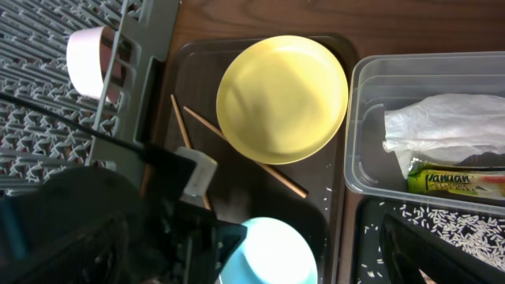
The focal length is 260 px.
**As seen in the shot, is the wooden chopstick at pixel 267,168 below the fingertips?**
no

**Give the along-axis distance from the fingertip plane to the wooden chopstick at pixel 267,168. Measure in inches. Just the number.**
9.5

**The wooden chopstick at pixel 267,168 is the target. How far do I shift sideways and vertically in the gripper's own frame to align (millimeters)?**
22 to the right, then 114 down

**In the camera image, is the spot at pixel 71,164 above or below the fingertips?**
above

